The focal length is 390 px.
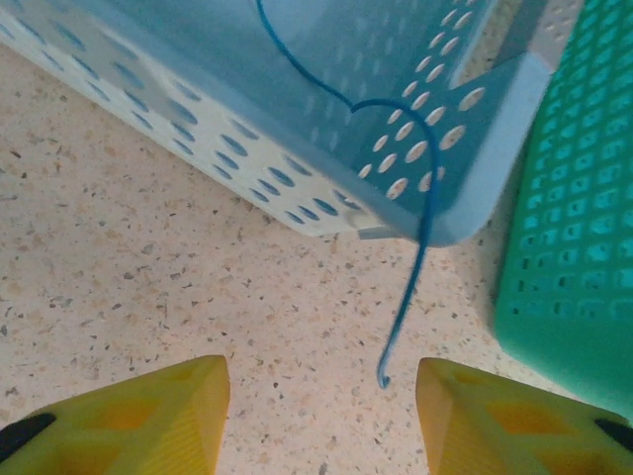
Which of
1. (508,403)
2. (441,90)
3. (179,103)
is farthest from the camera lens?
(441,90)

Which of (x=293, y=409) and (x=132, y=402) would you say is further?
(x=293, y=409)

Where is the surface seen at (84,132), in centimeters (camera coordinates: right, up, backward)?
(-8.4, 3.8, -13.8)

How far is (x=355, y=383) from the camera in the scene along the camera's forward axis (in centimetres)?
16.6

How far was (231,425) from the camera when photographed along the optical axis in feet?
0.480

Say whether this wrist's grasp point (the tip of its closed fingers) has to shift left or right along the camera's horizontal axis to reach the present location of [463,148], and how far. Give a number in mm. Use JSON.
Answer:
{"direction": "right", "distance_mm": 37}

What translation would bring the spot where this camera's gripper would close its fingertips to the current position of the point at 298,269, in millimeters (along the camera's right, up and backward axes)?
(-9, 21, -68)

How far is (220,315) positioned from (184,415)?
8.2 cm

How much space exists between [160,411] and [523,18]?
14.0 cm

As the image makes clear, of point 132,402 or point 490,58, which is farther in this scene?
point 490,58

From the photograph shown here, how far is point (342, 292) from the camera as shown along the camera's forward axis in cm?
16.7

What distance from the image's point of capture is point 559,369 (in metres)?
0.146

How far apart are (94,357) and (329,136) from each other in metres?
0.125

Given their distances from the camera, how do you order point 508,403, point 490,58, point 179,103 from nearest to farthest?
point 508,403
point 179,103
point 490,58

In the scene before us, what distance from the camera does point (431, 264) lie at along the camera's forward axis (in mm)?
185

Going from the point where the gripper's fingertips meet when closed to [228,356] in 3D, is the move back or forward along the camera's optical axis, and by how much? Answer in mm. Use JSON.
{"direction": "forward", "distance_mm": 55}

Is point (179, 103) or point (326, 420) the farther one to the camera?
point (326, 420)

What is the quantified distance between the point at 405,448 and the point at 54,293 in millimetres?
155

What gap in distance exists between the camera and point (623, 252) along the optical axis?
0.127 metres

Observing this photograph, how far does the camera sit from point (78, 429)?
6.2 cm

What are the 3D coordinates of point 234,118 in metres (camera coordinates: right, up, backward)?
(-0.017, 0.024, -0.079)

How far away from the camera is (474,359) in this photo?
18.9 centimetres

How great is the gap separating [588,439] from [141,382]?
0.079 metres

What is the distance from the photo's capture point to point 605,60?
0.170 m

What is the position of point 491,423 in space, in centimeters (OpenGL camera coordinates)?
(2.9, -3.1, -6.4)

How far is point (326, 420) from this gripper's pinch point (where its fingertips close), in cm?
7.9

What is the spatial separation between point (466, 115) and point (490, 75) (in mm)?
14
